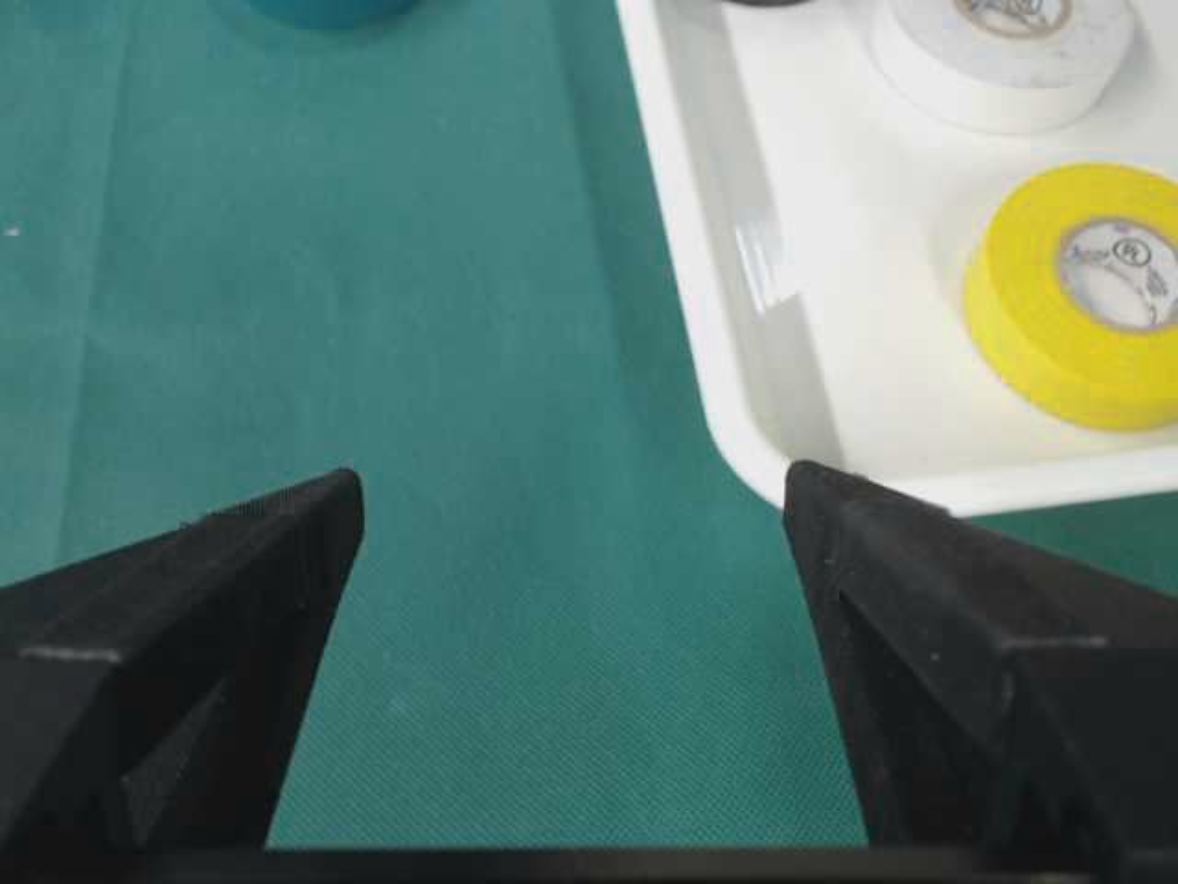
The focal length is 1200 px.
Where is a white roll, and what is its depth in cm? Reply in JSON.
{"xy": [991, 65], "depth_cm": 34.4}
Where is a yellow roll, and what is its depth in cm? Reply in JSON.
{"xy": [1097, 372], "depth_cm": 29.7}
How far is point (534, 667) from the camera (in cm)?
28.0
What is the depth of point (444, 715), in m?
0.274
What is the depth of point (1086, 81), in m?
0.345
